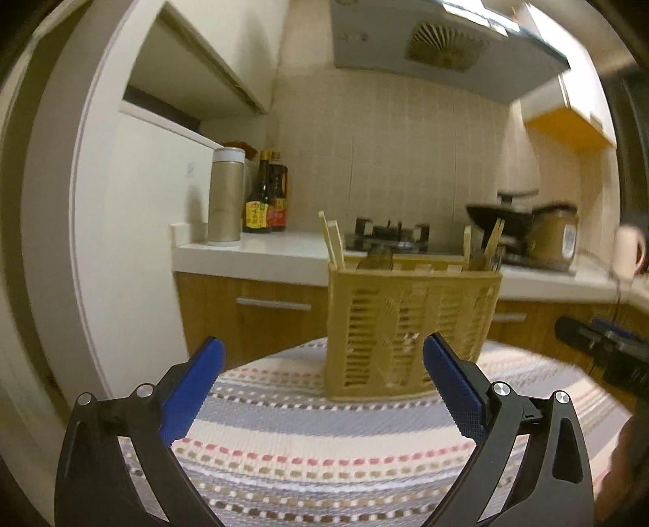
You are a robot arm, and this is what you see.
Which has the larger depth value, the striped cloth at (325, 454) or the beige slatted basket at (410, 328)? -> The beige slatted basket
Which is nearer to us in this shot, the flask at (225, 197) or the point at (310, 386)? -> The point at (310, 386)
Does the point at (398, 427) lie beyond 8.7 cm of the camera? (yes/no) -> Yes
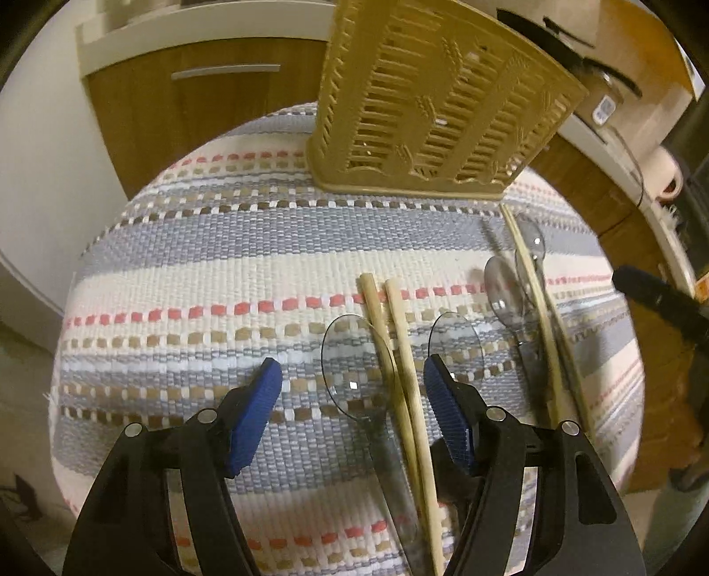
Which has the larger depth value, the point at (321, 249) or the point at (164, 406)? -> The point at (321, 249)
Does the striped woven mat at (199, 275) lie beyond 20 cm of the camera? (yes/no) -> No
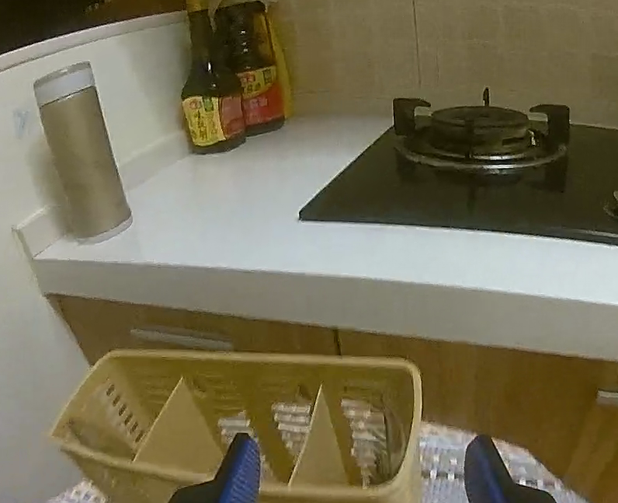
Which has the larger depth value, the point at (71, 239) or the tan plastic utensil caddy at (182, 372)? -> The point at (71, 239)
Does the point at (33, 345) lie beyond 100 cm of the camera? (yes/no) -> No
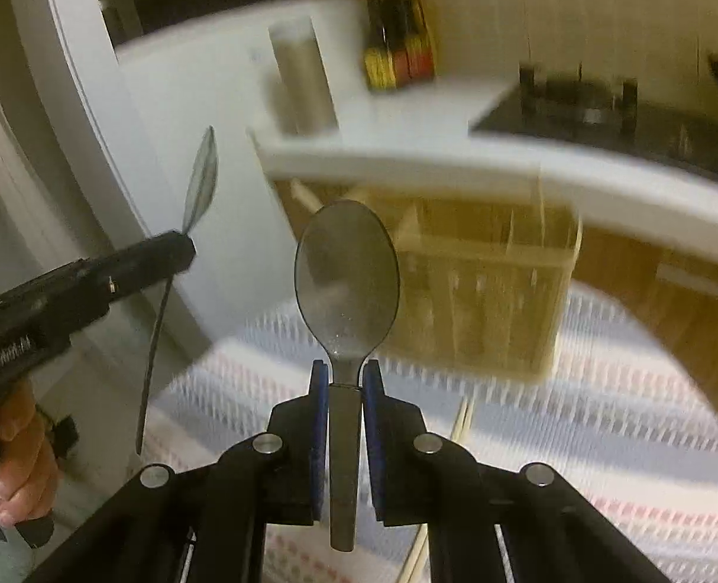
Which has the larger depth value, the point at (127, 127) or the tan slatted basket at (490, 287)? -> The point at (127, 127)
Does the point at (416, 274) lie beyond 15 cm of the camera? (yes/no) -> Yes
